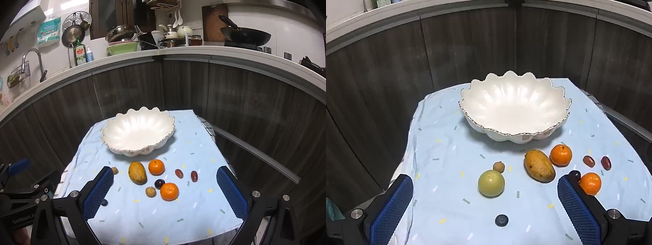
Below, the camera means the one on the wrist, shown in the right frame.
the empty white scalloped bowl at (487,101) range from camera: 525 millimetres
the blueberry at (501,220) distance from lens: 262 millimetres
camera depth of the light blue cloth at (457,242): 242 millimetres
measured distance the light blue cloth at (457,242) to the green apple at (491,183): 116 millimetres
